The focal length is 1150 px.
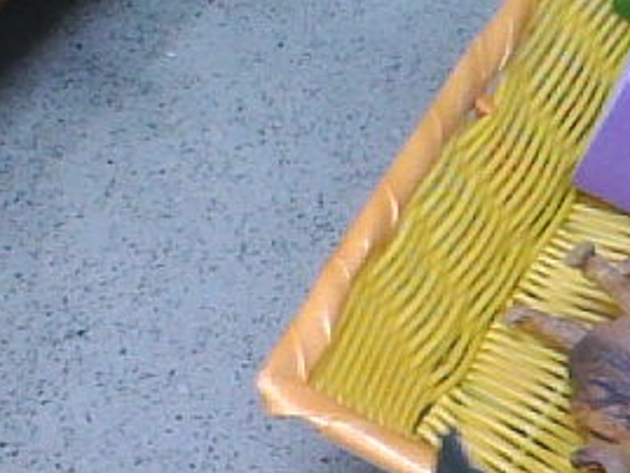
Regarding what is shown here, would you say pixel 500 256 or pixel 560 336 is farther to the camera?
pixel 500 256

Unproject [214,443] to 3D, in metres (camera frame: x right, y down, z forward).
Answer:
(-0.034, 0.070, 0.386)

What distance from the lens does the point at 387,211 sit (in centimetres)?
35.8

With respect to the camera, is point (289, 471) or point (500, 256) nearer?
point (289, 471)

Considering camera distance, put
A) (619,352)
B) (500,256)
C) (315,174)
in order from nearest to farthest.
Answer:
(619,352)
(500,256)
(315,174)

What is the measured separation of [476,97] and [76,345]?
16.6 centimetres

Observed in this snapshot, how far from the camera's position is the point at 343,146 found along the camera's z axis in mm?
470

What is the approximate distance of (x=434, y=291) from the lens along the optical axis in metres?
0.376

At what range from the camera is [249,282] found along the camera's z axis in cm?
42.7

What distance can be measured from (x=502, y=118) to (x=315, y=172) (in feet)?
0.269

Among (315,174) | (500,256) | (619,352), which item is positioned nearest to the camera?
(619,352)

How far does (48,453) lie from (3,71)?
7.43 inches

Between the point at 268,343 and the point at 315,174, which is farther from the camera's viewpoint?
the point at 315,174

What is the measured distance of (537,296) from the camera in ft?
1.353

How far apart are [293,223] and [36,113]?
123 mm

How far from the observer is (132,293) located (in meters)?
0.423

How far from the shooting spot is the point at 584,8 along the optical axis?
455 millimetres

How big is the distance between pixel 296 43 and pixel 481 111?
126mm

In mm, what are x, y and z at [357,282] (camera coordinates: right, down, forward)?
(12, 14, 344)

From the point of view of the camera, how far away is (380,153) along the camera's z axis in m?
0.468

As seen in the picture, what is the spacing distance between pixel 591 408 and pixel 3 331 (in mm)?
204

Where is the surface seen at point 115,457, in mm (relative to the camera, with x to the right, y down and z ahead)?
(-67, 74, 381)

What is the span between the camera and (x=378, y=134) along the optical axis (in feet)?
1.556
